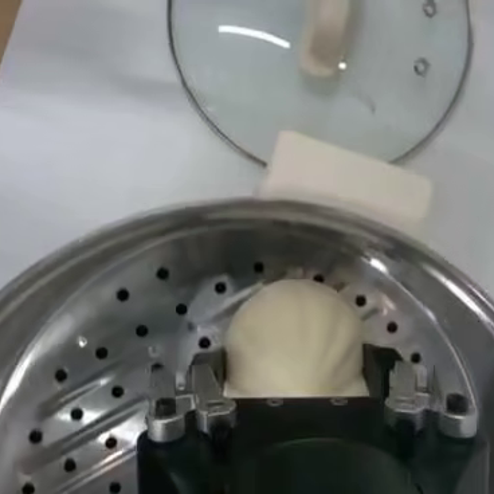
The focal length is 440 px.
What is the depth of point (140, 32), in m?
0.391
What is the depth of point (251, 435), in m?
0.147
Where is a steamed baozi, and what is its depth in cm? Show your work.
Pixel: (290, 336)
Edges: (226, 338), (363, 338)
Apparent span = 363 − 226 = 137 px
Physical span ≈ 7.1 cm
Depth = focal length × physical span / apparent span = 440 × 7.1 / 137 = 22.8 cm
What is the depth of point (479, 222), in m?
0.413
